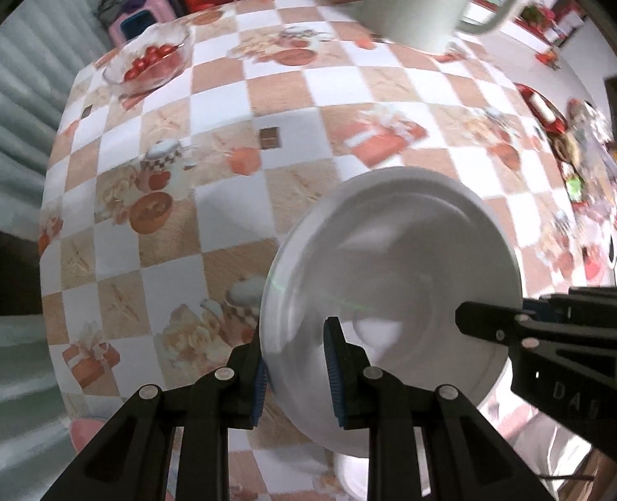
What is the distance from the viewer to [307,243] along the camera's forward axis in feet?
0.351

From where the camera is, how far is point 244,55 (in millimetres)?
269

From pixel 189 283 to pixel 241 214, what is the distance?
80 mm

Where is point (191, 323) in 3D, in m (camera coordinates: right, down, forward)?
(-0.106, 0.066, 0.207)

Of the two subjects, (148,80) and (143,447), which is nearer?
(143,447)

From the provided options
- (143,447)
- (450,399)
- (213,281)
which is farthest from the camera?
(213,281)

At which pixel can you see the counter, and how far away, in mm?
(345, 83), 258 mm

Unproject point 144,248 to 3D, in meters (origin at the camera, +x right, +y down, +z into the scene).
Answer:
(-0.167, -0.004, 0.221)

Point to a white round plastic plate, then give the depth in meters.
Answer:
(391, 277), 0.154 meters

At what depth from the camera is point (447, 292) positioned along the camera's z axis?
0.149 metres

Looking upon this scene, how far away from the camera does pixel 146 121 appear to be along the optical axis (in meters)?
0.249

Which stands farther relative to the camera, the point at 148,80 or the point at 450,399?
the point at 148,80

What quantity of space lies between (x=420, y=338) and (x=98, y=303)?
31.7cm

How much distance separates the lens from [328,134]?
0.802 feet

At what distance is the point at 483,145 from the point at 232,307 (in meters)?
0.350

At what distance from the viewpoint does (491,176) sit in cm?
24.4

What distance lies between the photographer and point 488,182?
24.2 cm

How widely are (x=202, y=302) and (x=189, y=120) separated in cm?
20.8

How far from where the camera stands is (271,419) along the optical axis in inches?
7.41
